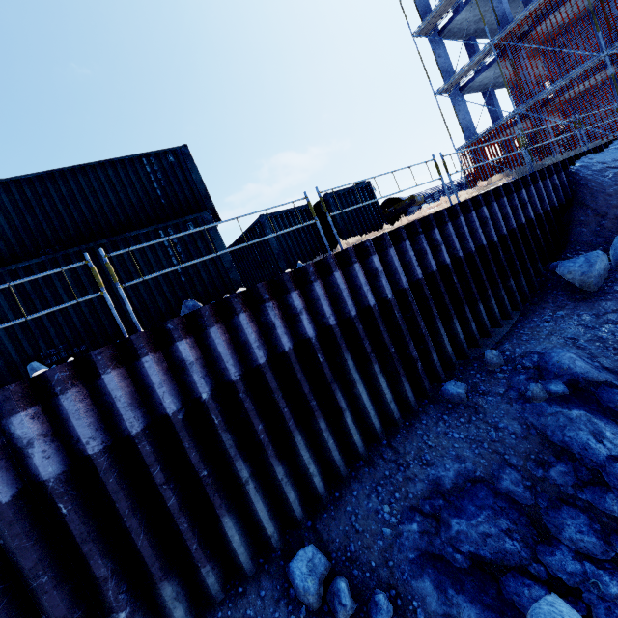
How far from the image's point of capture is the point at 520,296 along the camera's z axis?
854 centimetres

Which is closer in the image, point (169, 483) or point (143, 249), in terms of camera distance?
point (169, 483)

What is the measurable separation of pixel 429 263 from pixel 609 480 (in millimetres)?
4645

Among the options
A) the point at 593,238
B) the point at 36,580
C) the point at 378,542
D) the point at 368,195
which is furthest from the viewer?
the point at 368,195

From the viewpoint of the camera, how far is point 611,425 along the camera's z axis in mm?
5020

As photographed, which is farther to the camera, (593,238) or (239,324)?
(593,238)

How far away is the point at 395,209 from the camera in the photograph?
16.5 m

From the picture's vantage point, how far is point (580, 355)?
6.04m

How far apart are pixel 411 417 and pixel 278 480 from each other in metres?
2.93

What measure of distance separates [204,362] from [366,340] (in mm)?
3014

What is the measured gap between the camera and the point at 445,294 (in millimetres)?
7109

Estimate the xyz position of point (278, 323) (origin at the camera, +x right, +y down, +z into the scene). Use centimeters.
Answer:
(-52, 24, 528)

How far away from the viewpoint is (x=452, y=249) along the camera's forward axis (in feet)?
24.5

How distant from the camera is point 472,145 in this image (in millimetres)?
20297

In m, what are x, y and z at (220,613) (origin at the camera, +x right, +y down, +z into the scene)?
(-1.24, 4.28, 4.34)

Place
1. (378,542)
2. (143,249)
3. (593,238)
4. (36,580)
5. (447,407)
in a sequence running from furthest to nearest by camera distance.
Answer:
(593,238) → (143,249) → (447,407) → (378,542) → (36,580)

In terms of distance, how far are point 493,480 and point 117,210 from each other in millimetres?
10922

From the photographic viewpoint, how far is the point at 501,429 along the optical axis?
18.2 feet

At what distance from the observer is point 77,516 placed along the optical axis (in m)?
3.88

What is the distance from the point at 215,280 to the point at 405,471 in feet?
21.0

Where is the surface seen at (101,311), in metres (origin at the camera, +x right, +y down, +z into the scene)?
(-4.93, 0.06, 7.36)

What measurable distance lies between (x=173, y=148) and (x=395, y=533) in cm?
1128

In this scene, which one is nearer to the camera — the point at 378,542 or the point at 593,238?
the point at 378,542
